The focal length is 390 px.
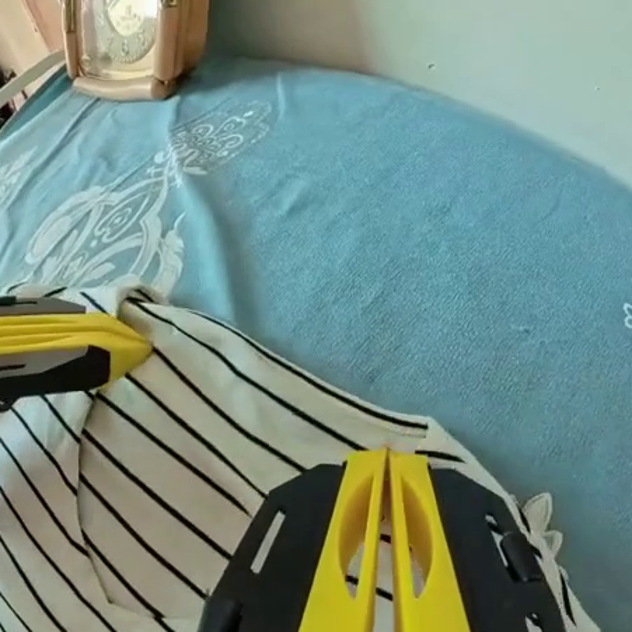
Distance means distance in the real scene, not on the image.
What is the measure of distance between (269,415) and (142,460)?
0.102 metres

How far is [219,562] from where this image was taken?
209mm

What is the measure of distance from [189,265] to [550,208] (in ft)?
1.085

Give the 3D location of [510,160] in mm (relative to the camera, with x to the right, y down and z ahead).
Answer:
(190, -177, 381)

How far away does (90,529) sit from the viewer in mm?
240

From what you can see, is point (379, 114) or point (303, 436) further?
point (379, 114)

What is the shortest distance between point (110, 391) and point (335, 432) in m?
0.190

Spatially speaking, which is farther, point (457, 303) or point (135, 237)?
point (135, 237)

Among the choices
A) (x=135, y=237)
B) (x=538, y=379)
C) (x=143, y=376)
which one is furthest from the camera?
(x=135, y=237)

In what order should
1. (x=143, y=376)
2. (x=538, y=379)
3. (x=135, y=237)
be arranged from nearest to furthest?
(x=538, y=379) < (x=143, y=376) < (x=135, y=237)

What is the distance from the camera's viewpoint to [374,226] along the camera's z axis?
34.8 centimetres

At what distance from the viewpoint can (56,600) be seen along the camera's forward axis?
0.211 m

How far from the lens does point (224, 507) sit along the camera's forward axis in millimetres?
228

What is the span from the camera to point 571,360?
0.247 meters

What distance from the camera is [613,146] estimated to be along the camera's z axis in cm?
36.1

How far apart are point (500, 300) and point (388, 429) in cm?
13.7

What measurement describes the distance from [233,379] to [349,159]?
264 millimetres

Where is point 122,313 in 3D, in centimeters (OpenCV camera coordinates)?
(-16.4, -1.2, 32.6)

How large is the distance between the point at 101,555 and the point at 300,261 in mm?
275

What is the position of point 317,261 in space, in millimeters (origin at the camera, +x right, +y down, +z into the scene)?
(1, -46, 336)

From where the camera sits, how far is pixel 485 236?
1.060 ft

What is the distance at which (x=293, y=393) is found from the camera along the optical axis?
0.870 ft
